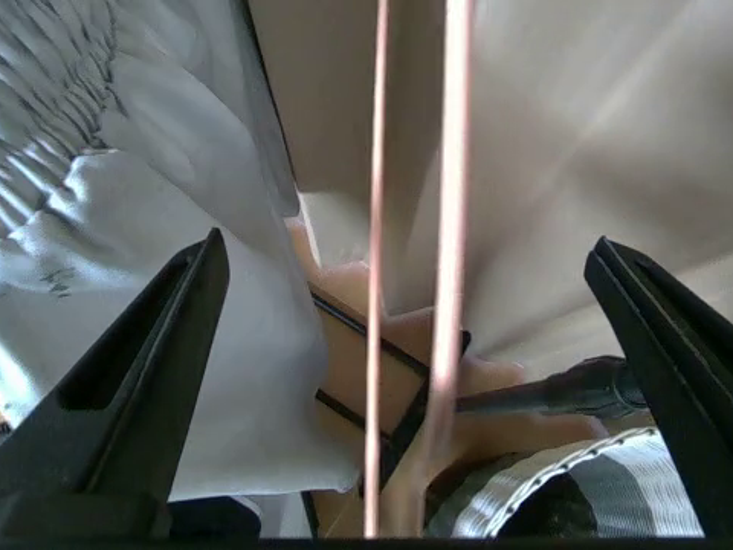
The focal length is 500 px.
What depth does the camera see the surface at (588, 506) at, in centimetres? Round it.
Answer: about 83 cm
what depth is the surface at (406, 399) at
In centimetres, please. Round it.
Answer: about 105 cm
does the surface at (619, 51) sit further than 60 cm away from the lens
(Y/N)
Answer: N
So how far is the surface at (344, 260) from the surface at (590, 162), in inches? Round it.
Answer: about 28 in
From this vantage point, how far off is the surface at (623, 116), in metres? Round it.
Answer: about 0.34 m
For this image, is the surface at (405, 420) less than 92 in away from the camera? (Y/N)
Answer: Y
